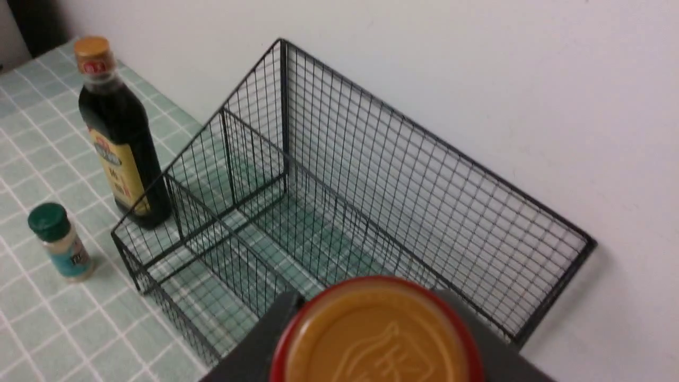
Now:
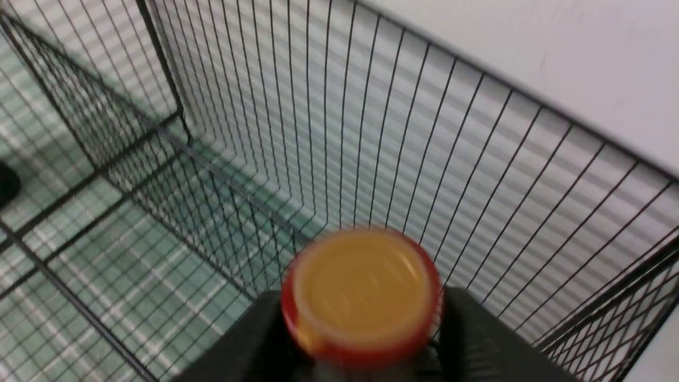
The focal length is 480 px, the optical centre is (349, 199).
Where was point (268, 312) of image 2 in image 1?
on the gripper
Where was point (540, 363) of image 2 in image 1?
on the gripper
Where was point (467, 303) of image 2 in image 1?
on the gripper
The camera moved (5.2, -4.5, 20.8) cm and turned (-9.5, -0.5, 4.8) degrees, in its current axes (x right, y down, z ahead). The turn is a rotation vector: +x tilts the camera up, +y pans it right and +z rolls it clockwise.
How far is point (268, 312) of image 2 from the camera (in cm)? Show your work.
Same point in image 1: it moves with the camera, so can't triangulate
Depth by eye ≈ 10.0 cm
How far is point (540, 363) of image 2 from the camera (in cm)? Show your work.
Same point in image 1: it moves with the camera, so can't triangulate
Depth by eye ≈ 8.1 cm
